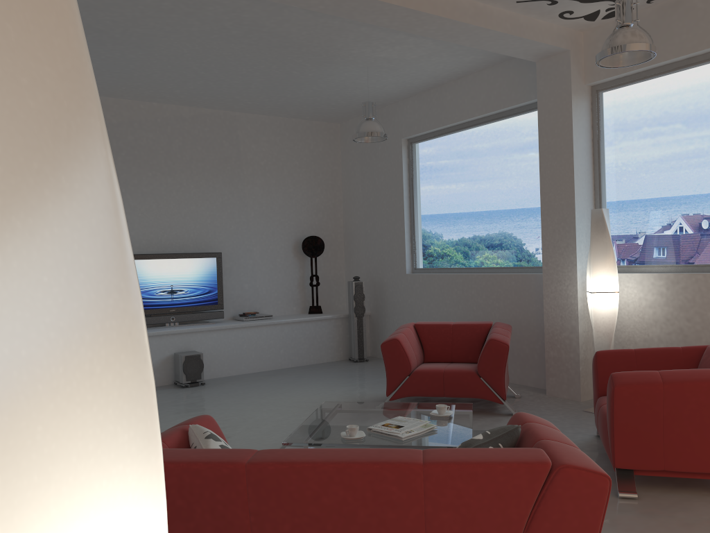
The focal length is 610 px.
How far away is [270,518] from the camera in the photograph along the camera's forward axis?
6.85 ft

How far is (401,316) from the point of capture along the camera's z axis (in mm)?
8332

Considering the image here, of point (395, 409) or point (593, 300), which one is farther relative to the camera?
point (593, 300)

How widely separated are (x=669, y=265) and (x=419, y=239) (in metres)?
3.38

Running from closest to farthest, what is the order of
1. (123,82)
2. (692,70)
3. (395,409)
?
(395,409), (692,70), (123,82)

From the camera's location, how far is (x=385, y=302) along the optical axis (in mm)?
8608

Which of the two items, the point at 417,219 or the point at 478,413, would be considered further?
the point at 417,219

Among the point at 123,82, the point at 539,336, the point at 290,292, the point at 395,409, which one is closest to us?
the point at 395,409

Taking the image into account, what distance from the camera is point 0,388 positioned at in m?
0.40

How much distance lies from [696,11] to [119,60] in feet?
17.4

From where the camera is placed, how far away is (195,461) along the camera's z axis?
6.88 feet

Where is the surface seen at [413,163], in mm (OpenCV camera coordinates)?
(782, -1374, 8208)

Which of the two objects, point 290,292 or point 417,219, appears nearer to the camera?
point 417,219

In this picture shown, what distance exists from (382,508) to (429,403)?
270 centimetres

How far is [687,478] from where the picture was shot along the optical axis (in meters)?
3.76

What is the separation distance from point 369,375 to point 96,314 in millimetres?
7126

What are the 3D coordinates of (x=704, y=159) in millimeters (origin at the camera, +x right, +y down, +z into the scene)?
(2903, -889, 5103)

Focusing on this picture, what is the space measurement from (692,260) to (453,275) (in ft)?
9.19

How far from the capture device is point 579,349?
19.0 feet

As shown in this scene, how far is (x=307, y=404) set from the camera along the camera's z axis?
6.04 meters

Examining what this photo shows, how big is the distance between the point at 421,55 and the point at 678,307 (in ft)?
11.3

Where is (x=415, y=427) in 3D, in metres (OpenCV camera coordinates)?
(0.39, 1.03, 3.92)

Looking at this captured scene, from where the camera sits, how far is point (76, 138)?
1.64 feet
